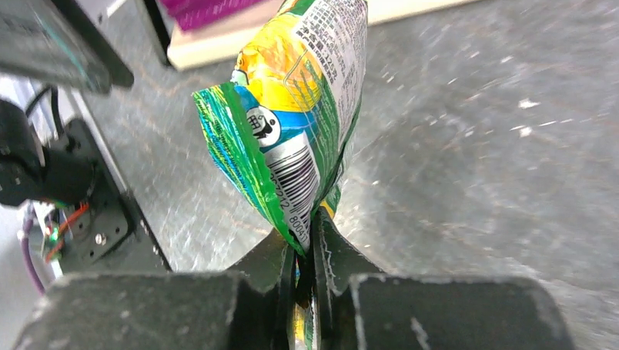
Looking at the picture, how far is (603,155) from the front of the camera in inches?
9.84

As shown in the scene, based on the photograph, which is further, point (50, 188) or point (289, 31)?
point (50, 188)

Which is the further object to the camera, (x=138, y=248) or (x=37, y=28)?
(x=138, y=248)

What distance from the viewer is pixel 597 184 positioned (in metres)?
0.246

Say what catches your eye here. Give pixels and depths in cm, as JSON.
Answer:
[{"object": "bag", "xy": [300, 121], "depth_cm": 9.4}]

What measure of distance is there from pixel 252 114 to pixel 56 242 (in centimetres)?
41.7

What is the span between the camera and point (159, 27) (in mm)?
395

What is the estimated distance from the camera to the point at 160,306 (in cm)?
3.2

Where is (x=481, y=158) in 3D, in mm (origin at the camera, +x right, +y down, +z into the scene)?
(144, -14, 276)

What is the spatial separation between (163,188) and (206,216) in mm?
69

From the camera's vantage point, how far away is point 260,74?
89 mm

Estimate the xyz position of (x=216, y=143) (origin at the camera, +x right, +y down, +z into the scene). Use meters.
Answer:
(-0.024, -0.008, 0.088)

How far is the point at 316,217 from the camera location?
4.76 inches

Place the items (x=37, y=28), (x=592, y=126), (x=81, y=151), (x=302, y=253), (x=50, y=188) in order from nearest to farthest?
(x=302, y=253), (x=37, y=28), (x=592, y=126), (x=50, y=188), (x=81, y=151)

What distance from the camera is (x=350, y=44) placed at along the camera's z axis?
12.1 cm

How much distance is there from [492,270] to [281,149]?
231 millimetres

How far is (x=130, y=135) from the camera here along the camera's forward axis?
41.0 centimetres

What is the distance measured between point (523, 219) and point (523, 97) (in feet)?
0.343
